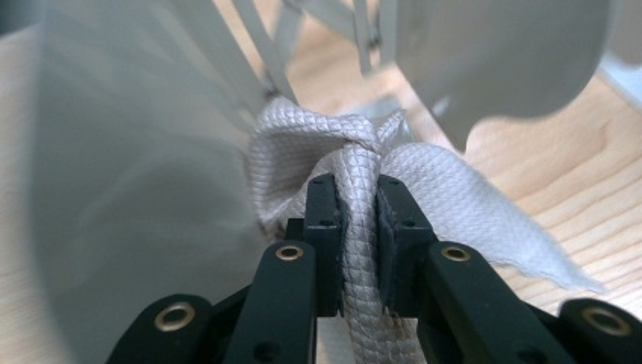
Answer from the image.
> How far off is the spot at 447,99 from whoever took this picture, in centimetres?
22 cm
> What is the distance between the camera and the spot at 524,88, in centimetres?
21 cm
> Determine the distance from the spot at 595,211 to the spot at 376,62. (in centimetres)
16 cm
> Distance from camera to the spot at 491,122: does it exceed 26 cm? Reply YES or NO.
NO
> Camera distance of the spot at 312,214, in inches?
3 in
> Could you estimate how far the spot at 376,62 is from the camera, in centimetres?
24 cm
